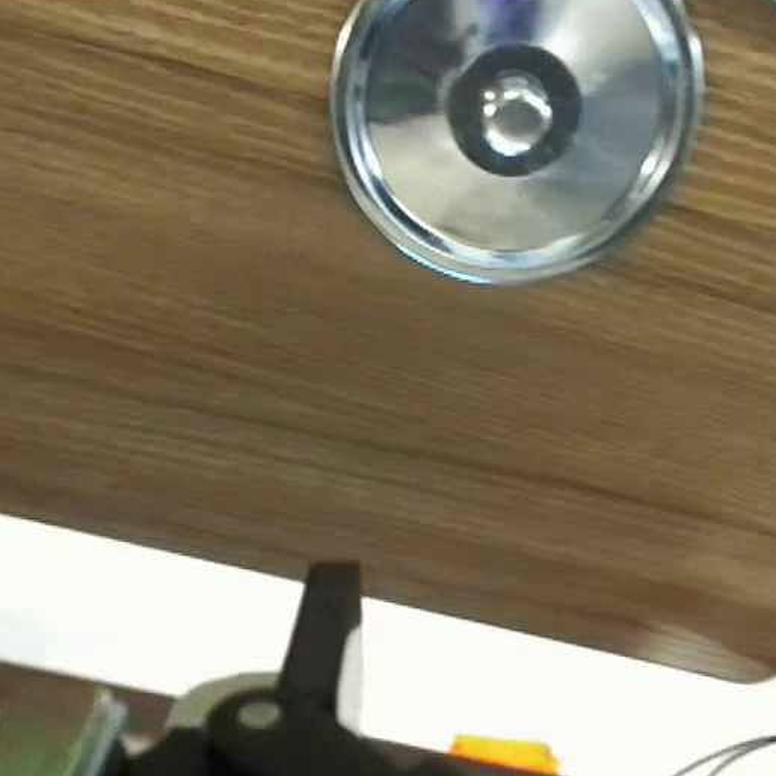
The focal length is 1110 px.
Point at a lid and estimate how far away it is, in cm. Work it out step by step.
Position in the image: (517, 62)
Edge pixels: (332, 107), (698, 107)
Size in the image = 698 - 332 = 366 px
True size ≈ 9.7 cm
Depth = focal length * true size / size in the image = 1110 * 9.7 / 366 = 29.4 cm
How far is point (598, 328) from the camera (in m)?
0.33
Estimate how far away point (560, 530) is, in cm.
37.1
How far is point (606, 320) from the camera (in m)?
0.33
